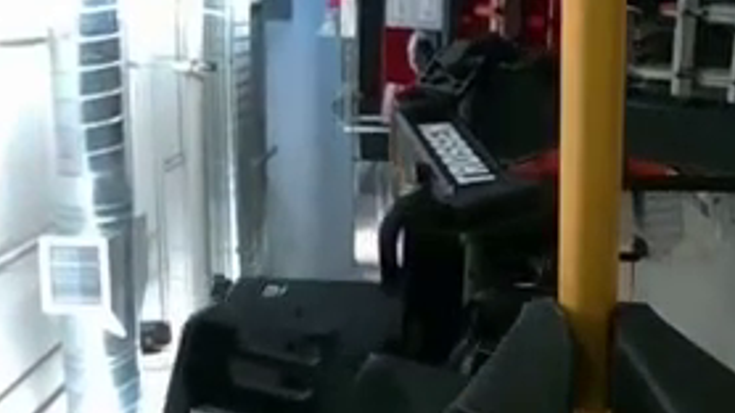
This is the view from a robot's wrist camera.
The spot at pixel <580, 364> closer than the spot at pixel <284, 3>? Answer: yes
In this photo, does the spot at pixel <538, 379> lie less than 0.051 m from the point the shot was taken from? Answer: no
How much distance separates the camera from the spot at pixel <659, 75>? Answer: 2.00 m
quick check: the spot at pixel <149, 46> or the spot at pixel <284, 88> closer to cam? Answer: the spot at pixel <149, 46>
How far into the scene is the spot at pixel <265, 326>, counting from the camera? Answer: 0.20 m
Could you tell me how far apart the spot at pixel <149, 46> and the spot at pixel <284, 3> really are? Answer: 0.87 m
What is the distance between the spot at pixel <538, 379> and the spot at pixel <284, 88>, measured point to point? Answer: 4.77 m
